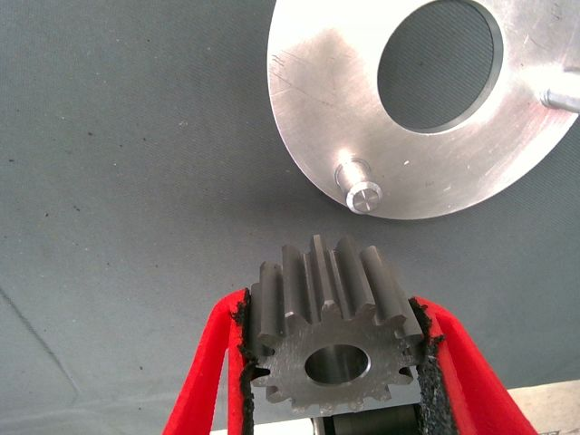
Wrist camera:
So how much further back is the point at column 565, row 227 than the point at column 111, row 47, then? roughly 6.0 cm
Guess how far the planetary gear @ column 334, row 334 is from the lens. roughly 7.7 cm
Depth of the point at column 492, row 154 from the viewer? roughly 15.8 cm
